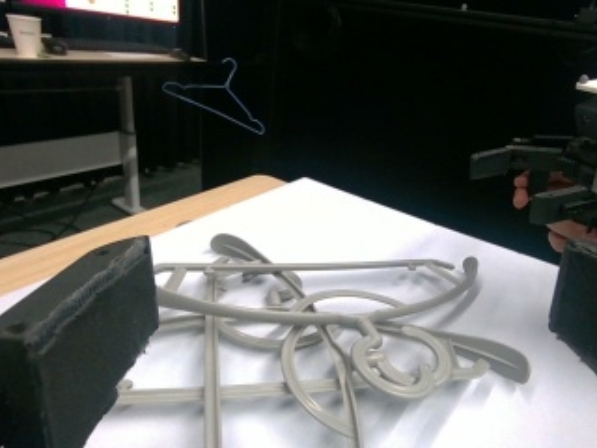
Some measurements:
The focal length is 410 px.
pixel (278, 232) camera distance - 55.1 centimetres
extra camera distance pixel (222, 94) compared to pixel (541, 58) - 65.2 centimetres
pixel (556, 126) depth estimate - 97.0 centimetres
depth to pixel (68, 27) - 187.9 centimetres
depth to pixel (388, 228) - 59.8 centimetres
